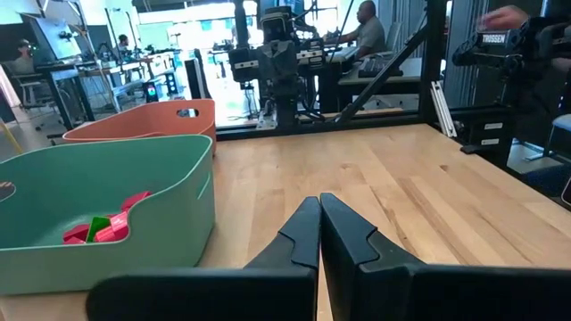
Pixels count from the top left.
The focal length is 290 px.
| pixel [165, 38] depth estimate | 152.4 inches |
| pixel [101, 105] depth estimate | 153.1 inches |
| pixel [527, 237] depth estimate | 13.0 inches |
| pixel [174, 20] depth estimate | 148.6 inches |
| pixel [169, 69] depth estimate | 160.2 inches |
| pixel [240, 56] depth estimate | 22.0 inches |
